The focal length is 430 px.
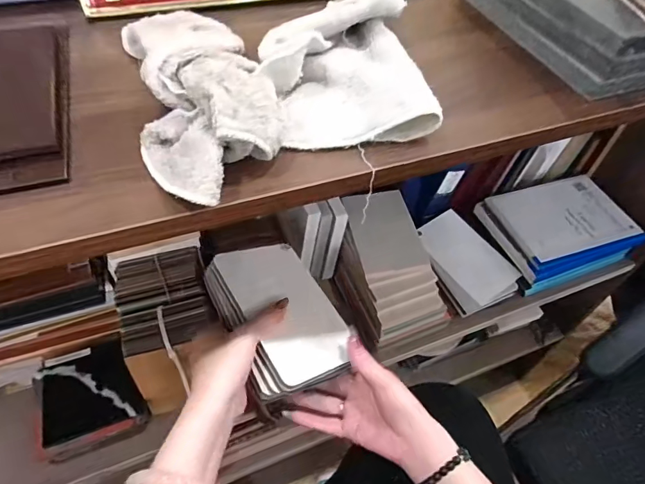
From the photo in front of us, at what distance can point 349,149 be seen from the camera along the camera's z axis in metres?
0.286

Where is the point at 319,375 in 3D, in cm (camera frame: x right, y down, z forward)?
(-0.2, 12.4, 40.2)

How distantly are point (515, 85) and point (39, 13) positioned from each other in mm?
413

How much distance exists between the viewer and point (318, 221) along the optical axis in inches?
21.62

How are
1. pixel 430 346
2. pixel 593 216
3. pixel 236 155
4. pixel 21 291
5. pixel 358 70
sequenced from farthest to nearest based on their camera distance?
pixel 430 346
pixel 593 216
pixel 21 291
pixel 358 70
pixel 236 155

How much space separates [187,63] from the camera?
267mm

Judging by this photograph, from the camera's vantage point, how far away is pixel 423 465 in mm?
394

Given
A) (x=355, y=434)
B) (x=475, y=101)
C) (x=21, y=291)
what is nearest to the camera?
(x=475, y=101)

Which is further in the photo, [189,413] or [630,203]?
[630,203]

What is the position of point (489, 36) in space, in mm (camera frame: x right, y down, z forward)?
(158, -194, 398)

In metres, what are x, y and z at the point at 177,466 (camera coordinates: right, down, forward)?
(-0.102, 0.160, 0.314)

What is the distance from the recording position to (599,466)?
654 millimetres

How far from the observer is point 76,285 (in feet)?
1.678

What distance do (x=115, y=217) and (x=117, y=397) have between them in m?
0.327

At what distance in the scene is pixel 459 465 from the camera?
383mm

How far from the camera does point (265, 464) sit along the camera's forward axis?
2.132 feet

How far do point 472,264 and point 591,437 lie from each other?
0.349 meters

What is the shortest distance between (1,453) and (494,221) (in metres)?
0.792

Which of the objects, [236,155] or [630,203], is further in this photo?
[630,203]

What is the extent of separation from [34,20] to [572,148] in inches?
27.86

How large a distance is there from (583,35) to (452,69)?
0.101 metres

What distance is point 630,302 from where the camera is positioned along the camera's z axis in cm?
77.7

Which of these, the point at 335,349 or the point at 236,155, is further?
the point at 335,349
